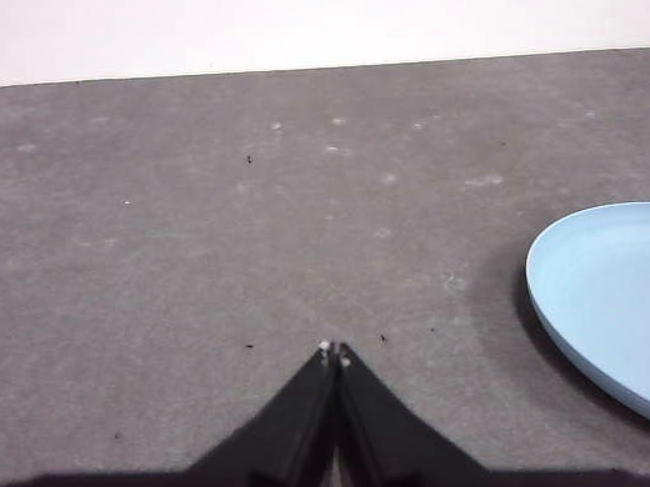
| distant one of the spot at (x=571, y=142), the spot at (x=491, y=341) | The spot at (x=571, y=142). |
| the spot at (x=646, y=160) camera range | 0.492 metres. |
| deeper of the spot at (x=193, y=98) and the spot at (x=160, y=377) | The spot at (x=193, y=98). |
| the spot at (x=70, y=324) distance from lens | 0.327 metres. |
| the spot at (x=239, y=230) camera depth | 0.411 metres. |
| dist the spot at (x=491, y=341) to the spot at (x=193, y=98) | 0.486 metres. |
